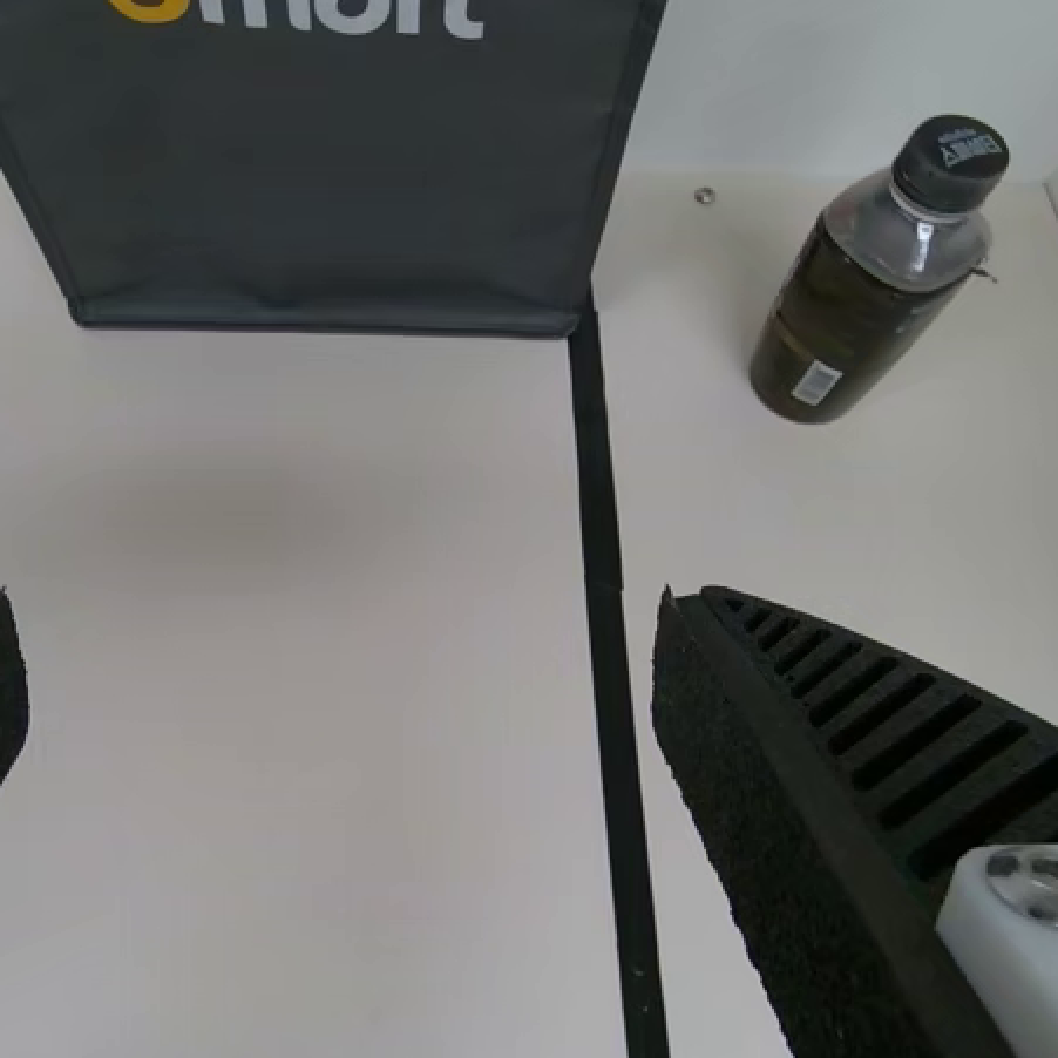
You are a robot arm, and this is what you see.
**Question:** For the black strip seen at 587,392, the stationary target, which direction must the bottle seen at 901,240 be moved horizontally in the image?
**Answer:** left

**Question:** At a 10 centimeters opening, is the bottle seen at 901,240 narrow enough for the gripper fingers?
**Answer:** yes

